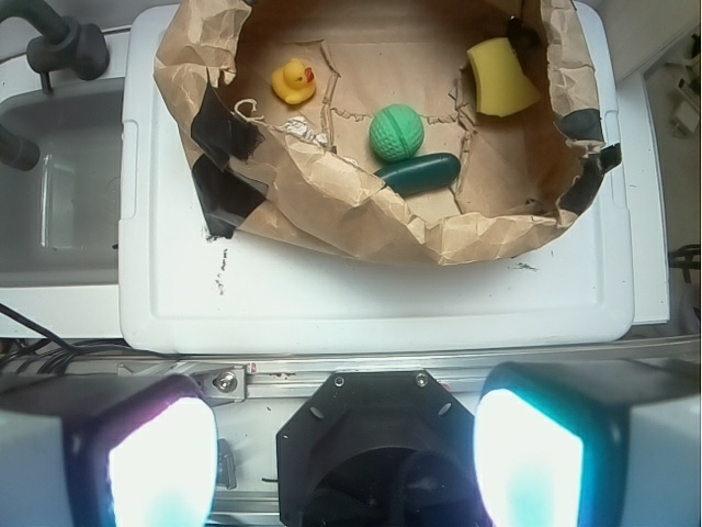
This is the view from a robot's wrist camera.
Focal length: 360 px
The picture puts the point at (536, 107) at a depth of 11 in.
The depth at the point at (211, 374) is 11 in.
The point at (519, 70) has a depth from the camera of 10 in.
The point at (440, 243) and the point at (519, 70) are 7 in apart.
